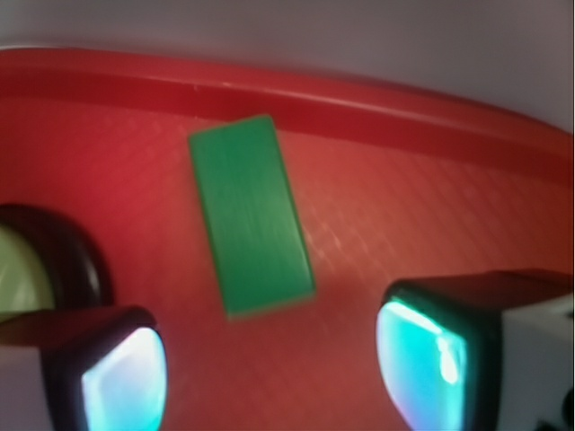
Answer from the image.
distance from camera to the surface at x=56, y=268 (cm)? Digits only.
10.7
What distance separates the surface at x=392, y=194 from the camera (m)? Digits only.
0.127
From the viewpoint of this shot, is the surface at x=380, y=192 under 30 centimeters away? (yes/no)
yes
